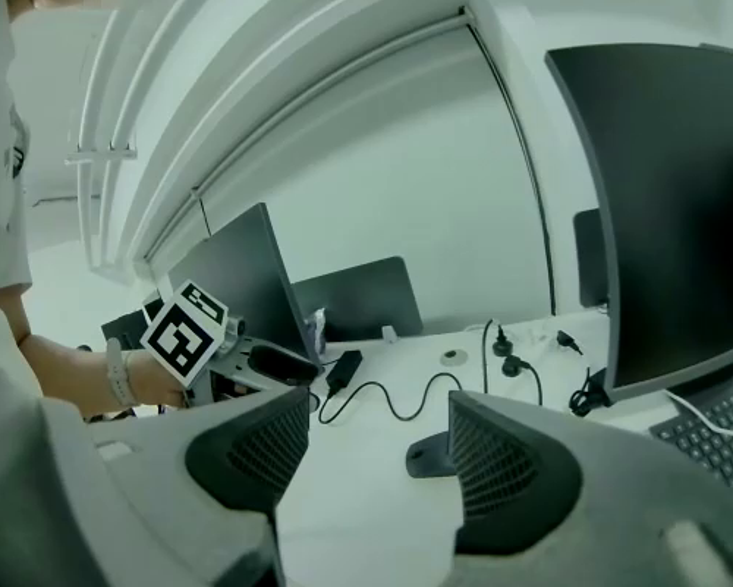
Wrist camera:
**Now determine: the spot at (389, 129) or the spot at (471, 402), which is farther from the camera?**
The spot at (389, 129).

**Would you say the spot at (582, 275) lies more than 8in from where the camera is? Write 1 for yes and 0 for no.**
1

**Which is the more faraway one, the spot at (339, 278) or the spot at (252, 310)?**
The spot at (339, 278).

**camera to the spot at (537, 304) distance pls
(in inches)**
26.8in.

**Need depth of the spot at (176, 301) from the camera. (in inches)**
6.7in.

